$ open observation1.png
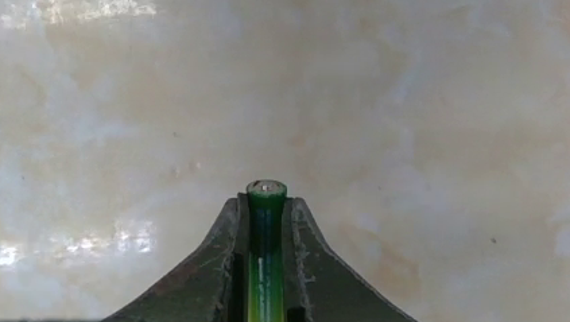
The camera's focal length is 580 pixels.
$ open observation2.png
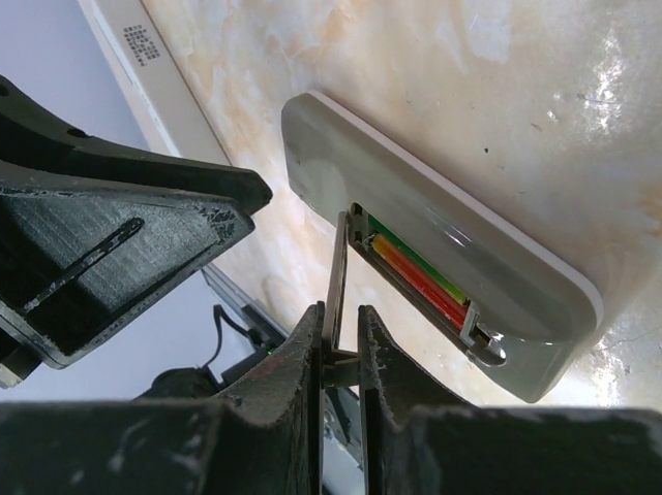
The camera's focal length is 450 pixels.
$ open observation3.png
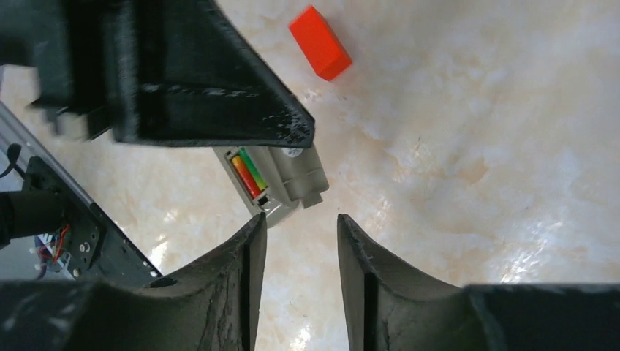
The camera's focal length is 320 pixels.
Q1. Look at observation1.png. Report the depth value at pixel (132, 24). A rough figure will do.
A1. 179 millimeters

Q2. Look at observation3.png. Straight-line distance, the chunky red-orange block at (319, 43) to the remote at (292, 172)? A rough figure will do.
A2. 125 millimeters

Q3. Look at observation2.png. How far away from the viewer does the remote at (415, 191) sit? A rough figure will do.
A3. 128 millimeters

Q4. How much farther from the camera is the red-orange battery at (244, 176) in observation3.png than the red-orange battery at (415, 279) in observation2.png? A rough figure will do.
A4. 143 millimeters

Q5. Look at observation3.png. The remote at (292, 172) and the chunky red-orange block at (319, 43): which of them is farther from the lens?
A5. the chunky red-orange block

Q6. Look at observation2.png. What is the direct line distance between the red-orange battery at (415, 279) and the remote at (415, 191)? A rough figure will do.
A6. 30 millimeters

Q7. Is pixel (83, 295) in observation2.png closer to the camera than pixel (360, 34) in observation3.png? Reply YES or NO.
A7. YES

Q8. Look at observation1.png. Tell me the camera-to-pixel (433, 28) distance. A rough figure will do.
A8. 189 millimeters

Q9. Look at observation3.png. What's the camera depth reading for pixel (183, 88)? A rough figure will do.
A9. 126 millimeters

